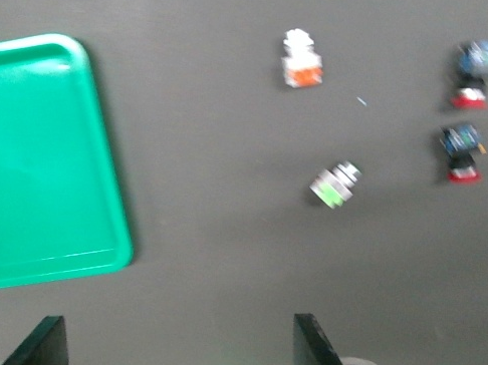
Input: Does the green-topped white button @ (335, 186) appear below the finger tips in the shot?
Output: No.
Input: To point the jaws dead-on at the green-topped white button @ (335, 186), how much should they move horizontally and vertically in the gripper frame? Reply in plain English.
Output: To aim the arm at the green-topped white button @ (335, 186), jog it 18.6 cm right and 4.1 cm up.
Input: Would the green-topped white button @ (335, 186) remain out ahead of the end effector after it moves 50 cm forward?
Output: No.
